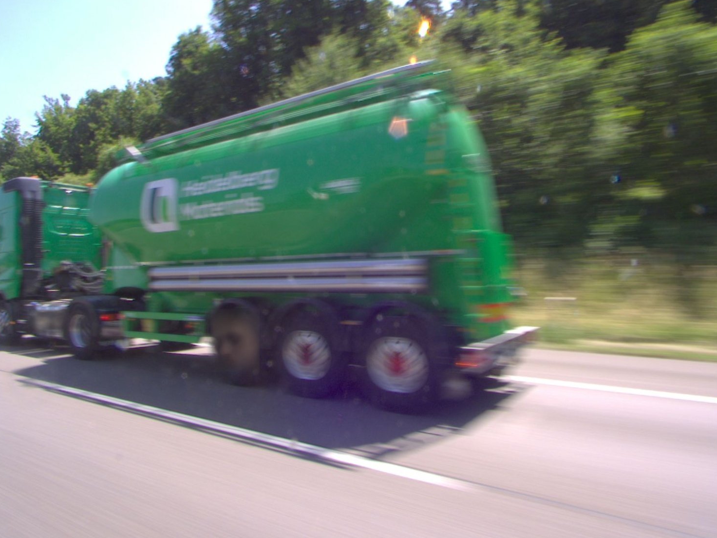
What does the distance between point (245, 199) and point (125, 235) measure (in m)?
6.62

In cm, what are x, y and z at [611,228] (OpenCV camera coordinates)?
(765, -117, 1441)

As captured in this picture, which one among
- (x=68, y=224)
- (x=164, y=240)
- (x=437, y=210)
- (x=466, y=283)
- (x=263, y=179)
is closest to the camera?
(x=466, y=283)

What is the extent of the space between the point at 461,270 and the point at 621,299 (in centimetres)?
1007

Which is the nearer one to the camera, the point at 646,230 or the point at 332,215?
the point at 332,215

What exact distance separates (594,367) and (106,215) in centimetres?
1091

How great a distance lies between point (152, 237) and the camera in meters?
8.07

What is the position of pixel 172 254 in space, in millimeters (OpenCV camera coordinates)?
(-3077, -241, 7950)

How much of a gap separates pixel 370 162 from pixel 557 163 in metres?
14.8

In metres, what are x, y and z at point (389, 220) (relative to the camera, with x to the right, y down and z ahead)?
(0.35, -0.53, 5.48)

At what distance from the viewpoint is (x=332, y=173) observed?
5.80m

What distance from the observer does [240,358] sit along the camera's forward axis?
8972 millimetres

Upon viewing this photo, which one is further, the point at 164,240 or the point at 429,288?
the point at 164,240

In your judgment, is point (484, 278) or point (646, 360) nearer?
point (484, 278)

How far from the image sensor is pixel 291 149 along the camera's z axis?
20.9 ft

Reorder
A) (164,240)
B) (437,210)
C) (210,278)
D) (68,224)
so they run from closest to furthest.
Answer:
(437,210) < (210,278) < (164,240) < (68,224)

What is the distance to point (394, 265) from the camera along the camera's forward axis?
5329 millimetres

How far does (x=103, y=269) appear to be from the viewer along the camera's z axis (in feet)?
36.2

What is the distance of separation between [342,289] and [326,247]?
25.1 inches

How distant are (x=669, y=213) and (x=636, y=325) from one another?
6.40 m

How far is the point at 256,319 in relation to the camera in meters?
6.61

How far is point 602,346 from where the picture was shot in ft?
31.6

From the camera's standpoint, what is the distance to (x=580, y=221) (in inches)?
622
